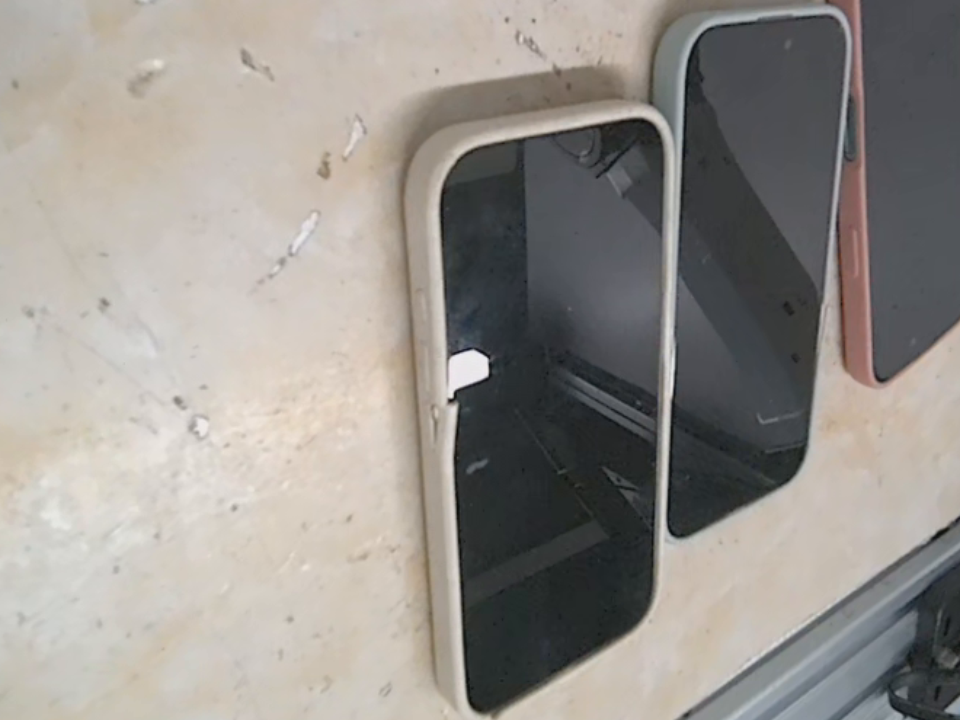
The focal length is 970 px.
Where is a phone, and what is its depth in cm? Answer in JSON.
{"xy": [746, 67], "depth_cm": 26.3}
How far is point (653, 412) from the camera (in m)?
0.274
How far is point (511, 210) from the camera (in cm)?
22.5
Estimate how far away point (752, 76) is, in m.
0.267
